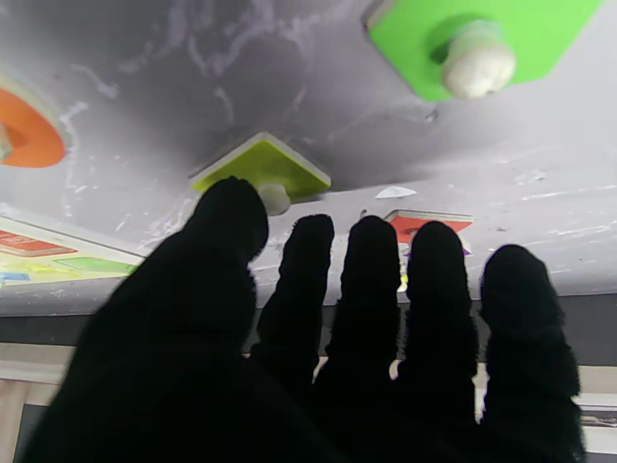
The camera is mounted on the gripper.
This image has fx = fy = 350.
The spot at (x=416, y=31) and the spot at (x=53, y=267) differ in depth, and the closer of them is the spot at (x=416, y=31).
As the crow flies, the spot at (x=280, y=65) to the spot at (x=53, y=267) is 273 mm.
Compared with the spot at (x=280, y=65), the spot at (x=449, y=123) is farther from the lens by 20 mm.
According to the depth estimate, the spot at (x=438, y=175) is 132 mm from the camera.
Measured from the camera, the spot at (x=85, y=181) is 137 mm away.
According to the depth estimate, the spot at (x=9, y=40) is 75 mm from the camera.
